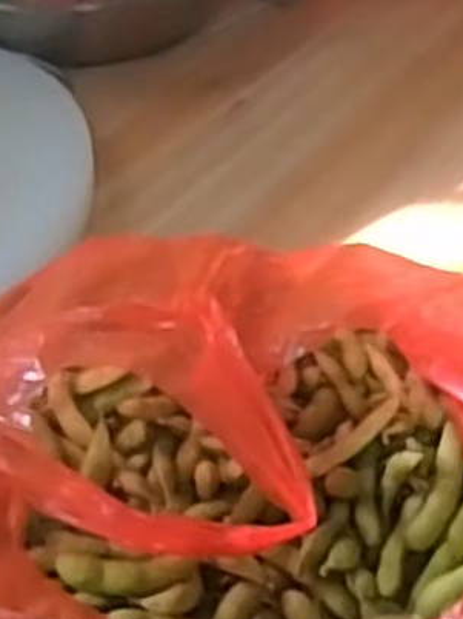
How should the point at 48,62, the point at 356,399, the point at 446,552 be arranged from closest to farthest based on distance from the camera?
the point at 446,552
the point at 356,399
the point at 48,62

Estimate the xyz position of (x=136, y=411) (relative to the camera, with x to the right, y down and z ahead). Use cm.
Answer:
(-4.2, 4.5, 46.6)

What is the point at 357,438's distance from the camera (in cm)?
45.5

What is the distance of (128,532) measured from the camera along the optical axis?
1.283ft

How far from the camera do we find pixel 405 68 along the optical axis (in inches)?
32.63

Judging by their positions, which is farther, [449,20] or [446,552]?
[449,20]

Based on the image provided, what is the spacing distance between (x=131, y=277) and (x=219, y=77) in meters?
0.362

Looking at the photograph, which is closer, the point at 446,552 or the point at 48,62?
the point at 446,552

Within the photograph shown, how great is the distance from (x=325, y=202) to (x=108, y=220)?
0.143m

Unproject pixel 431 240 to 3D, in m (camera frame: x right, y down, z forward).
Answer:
(0.124, -0.043, 0.678)

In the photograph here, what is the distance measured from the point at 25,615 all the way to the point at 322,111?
484mm

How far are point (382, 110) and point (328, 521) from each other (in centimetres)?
41.7

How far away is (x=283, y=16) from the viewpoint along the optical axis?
91.8cm

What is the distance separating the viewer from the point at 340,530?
44.3 centimetres

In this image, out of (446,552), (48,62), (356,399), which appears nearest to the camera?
(446,552)

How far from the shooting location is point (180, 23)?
0.863m

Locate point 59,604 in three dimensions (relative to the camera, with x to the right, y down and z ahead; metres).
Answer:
(-0.068, 0.116, 0.417)

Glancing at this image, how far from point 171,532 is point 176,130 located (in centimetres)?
45.1

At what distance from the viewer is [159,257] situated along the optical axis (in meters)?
0.541

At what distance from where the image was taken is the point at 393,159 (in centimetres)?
73.9

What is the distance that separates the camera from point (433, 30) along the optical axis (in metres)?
0.873

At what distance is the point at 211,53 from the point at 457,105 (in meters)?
0.206
